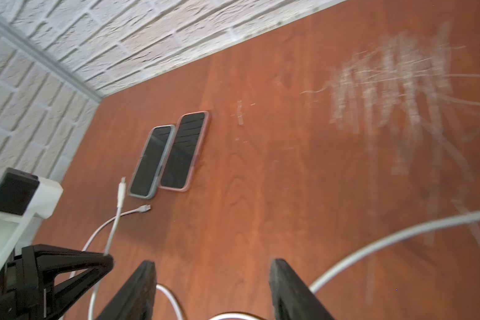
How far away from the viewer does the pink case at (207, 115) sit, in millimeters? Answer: 406 mm
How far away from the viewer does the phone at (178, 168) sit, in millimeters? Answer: 381 mm
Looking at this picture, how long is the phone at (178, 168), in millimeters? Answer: 155 mm
